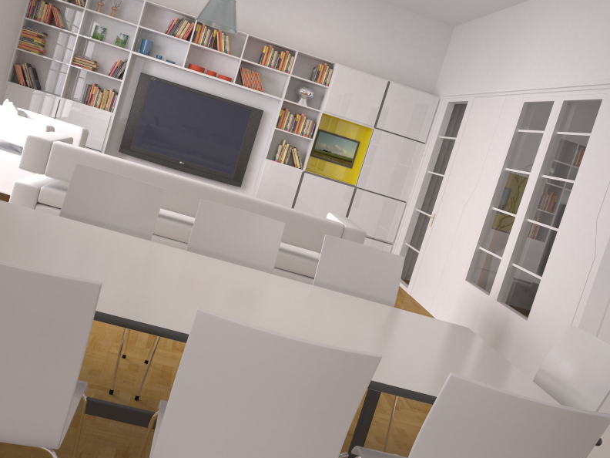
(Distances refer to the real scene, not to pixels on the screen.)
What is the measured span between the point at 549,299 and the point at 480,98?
10.5 ft

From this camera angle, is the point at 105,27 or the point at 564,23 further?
the point at 105,27

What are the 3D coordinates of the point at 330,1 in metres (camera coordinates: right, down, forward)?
(0.34, -3.06, 9.07)

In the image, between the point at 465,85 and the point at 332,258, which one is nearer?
the point at 332,258

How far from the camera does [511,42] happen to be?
7.30 metres

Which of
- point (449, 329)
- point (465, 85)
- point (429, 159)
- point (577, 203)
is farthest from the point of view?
point (429, 159)

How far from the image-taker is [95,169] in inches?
139

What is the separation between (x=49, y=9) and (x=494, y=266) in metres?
6.10

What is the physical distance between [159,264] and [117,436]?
2.38 ft

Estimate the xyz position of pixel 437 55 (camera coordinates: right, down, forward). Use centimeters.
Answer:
(184, -240, 939)

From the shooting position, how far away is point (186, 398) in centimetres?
173

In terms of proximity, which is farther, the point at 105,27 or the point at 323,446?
the point at 105,27

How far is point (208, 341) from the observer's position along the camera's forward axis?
5.44ft

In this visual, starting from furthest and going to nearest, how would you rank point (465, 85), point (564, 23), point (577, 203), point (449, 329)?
1. point (465, 85)
2. point (564, 23)
3. point (577, 203)
4. point (449, 329)

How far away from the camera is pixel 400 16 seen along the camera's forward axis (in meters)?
9.23

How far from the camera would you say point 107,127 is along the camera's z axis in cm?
859

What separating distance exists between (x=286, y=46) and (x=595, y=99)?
4718mm

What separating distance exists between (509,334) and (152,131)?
5.32 m

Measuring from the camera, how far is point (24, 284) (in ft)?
5.07

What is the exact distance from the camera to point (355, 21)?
9165mm

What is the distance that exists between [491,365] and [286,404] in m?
1.39

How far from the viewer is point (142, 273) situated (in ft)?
8.51

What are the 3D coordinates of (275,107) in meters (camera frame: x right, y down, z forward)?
(-0.40, -1.63, 9.13)
